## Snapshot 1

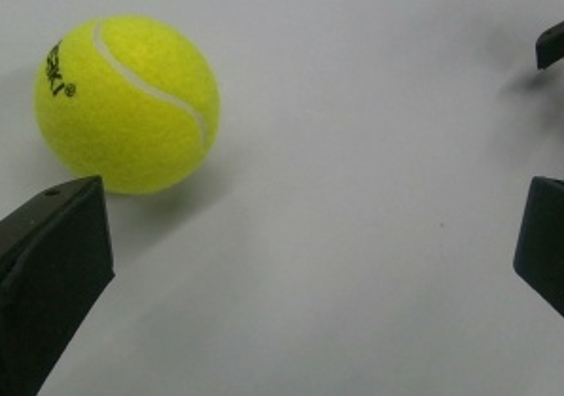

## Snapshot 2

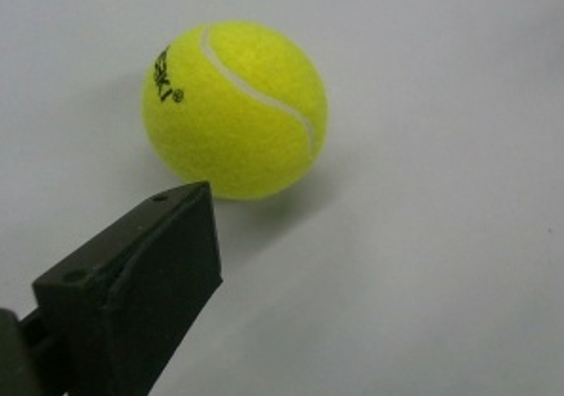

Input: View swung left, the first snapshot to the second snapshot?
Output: yes
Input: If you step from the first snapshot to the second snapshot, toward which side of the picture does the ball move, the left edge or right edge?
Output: right edge
